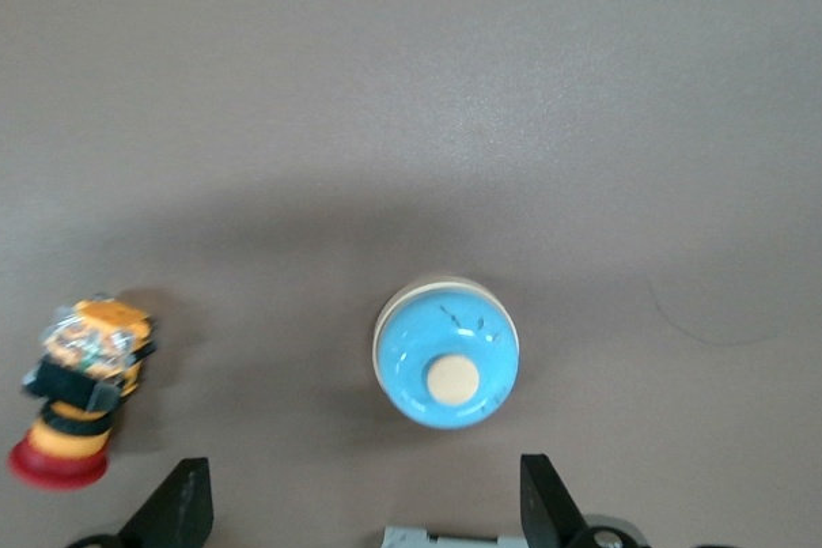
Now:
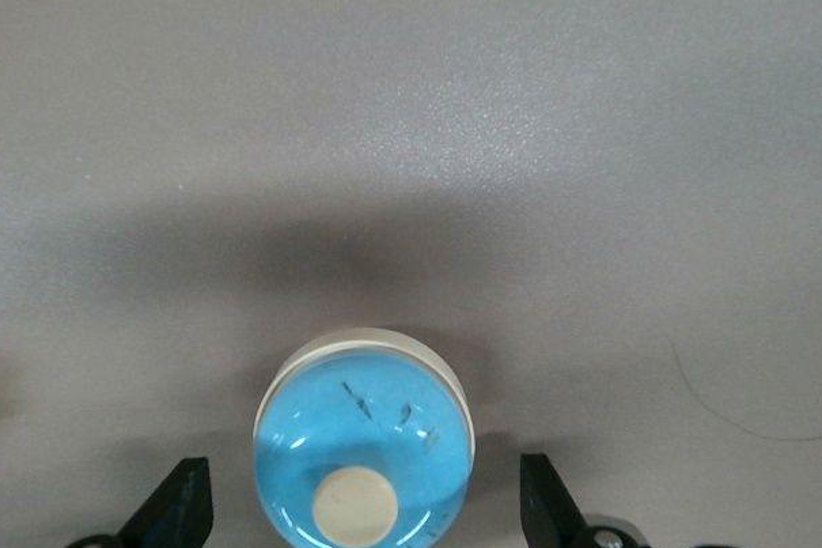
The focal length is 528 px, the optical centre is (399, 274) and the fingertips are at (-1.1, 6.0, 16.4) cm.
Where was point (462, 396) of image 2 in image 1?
[508, 316]
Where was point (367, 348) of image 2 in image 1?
[450, 286]
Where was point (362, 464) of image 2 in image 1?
[457, 352]
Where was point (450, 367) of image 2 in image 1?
[498, 299]
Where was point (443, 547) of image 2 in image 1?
[500, 414]
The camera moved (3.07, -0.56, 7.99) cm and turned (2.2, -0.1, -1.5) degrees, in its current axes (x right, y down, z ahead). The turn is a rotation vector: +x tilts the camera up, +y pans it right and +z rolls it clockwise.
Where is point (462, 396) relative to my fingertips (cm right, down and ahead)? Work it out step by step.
In image 1: (508, 316)
Lens distortion: small
With the camera's turn undone = (508, 316) rotated by (-2.2, 0.1, 1.5) degrees = (508, 339)
Parallax in y = 339 - 396 = -57 px
Pixels from centre = 339 - 274 = 65 px
Depth = (focal length * move down - pixels from centre * move ahead) / parallax = (528 * (-0.56) - 65 * 7.99) / (-57) = (-295.68 - 519.35) / (-57) = -815.03 / (-57) = 14.3 cm
Right of the camera = (x - centre x) * depth / focal length = (462 - 399) * 14.3 / 528 = 1.7 cm
Down from the camera = (y - centre y) * depth / focal length = (396 - 274) * 14.3 / 528 = 3.3 cm
From the fingertips = (right, down, depth) - fingertips = (1.7, 3.3, 14.3) - (-1.1, 6.0, 16.4) = (2.8, -2.7, -2.1) cm
Between the fingers? no
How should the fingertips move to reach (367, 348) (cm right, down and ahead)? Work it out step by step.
In image 1: (450, 286)
Lens distortion: small
With the camera's turn undone = (450, 286) rotated by (-2.2, 0.1, 1.5) degrees = (450, 308)
Parallax in x = 450 - 367 = 83 px
Pixels from centre = 450 - 399 = 51 px
Depth = (focal length * move right - pixels from centre * move ahead) / parallax = (528 * 3.07 - 51 * 7.99) / 83 = (1620.96 - 407.49) / 83 = 1213.47 / 83 = 14.6 cm
Right of the camera = (x - centre x) * depth / focal length = (367 - 399) * 14.6 / 528 = -0.9 cm
Down from the camera = (y - centre y) * depth / focal length = (348 - 274) * 14.6 / 528 = 2.0 cm
From the fingertips = (right, down, depth) - fingertips = (-0.9, 2.0, 14.6) - (-1.1, 6.0, 16.4) = (0.2, -4.0, -1.8) cm
Between the fingers? no
